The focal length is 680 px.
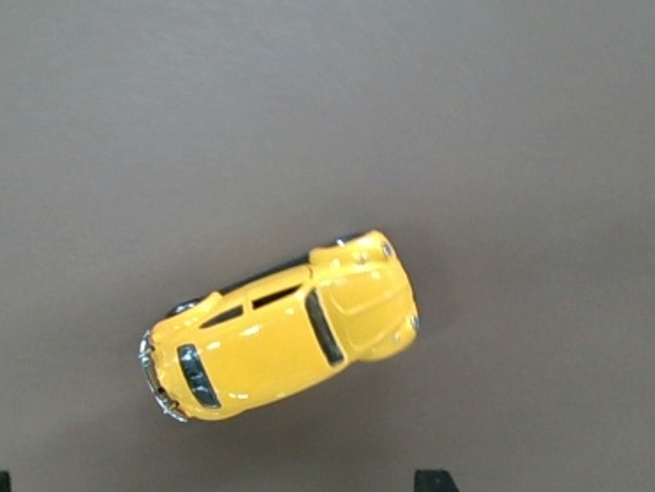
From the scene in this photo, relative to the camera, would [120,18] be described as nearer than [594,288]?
Yes

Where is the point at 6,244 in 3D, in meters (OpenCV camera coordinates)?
(-0.130, -0.001, 0.264)

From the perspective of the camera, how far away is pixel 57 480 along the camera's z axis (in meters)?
0.281

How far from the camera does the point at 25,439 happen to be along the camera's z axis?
0.277 m

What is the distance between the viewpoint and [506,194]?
0.920 ft

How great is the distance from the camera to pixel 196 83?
262mm

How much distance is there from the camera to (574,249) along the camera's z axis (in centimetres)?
28.6

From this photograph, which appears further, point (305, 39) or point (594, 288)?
point (594, 288)

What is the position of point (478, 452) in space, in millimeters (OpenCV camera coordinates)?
(62, 86, 296)

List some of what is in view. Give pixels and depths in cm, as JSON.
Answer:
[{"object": "car", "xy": [280, 325], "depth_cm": 24.6}]

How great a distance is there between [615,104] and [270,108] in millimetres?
136

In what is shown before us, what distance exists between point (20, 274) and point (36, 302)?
1.3 cm

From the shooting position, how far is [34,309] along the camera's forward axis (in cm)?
26.9

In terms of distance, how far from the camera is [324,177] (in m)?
0.272

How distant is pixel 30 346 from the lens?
271mm

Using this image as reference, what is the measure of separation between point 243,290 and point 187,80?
0.085 metres

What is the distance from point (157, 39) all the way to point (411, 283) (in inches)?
5.49

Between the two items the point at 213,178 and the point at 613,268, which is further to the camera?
the point at 613,268
